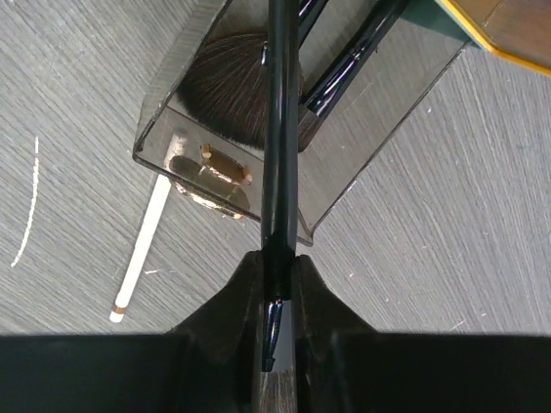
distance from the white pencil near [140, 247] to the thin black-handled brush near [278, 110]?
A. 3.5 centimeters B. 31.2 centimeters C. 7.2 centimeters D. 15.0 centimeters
D.
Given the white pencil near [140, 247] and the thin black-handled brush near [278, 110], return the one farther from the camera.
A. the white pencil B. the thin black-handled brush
A.
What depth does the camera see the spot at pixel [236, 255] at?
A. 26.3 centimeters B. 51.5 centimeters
A.
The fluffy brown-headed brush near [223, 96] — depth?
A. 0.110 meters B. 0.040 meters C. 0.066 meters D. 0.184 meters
D.
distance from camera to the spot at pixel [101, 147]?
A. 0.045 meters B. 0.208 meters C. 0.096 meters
B.
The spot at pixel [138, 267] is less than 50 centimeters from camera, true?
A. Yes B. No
A.
